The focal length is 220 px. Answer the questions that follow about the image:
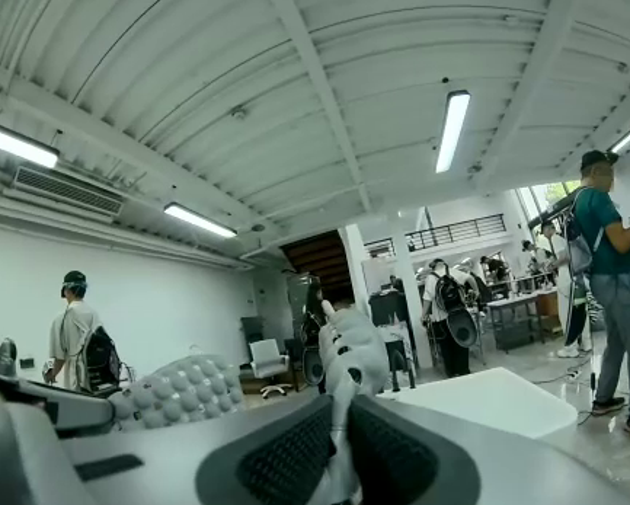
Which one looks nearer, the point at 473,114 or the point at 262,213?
the point at 473,114

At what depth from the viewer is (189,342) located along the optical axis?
3.33 metres

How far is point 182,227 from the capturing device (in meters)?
3.32

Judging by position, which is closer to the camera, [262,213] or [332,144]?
[332,144]

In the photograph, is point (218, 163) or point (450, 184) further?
point (450, 184)

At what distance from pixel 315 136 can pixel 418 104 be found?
3.441 ft

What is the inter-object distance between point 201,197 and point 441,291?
122.23 inches

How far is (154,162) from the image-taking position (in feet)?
6.25

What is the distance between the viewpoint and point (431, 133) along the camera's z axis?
2.21 m

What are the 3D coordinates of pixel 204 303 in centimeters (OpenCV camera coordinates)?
(-210.9, 90.0, 392.0)

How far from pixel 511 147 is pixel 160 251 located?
17.414ft

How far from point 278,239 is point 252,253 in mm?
639

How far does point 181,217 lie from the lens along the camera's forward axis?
244.1cm

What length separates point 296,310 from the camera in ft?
13.12

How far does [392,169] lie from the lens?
9.397ft

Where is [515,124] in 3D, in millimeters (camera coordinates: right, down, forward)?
(2055, -1496, 1680)

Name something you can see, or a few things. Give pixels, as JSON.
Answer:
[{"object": "mat", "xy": [347, 352]}]

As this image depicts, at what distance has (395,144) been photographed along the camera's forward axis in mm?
2393
